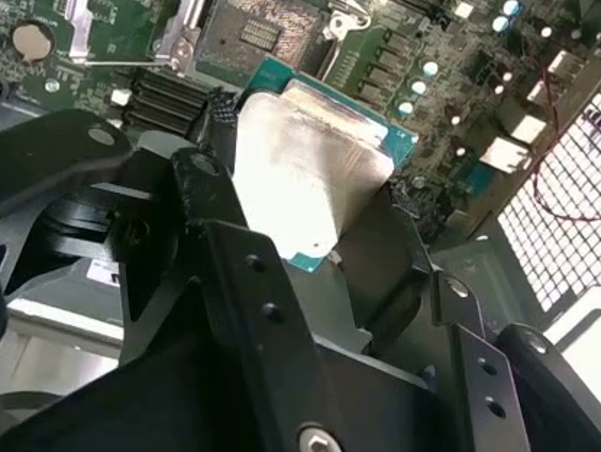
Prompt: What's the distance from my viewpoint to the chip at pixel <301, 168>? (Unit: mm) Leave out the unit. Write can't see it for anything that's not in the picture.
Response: 146

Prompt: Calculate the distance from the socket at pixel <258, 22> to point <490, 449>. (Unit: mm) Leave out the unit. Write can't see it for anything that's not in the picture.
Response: 264

